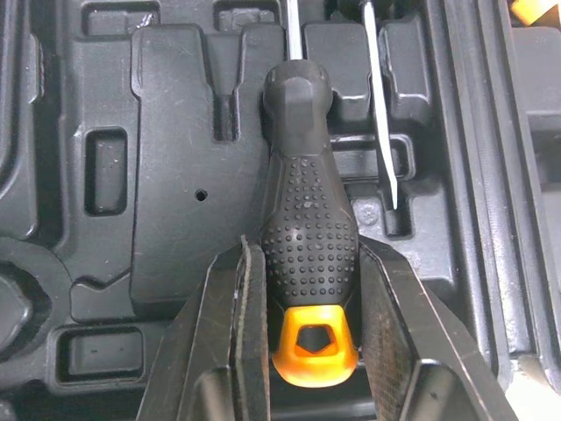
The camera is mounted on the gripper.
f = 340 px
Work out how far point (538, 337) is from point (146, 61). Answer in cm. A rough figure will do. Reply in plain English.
The distance is about 15 cm.
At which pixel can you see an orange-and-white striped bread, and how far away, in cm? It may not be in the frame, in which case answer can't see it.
can't see it
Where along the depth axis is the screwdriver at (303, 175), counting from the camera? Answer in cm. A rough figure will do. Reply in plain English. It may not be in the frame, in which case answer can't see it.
I'd estimate 8 cm.
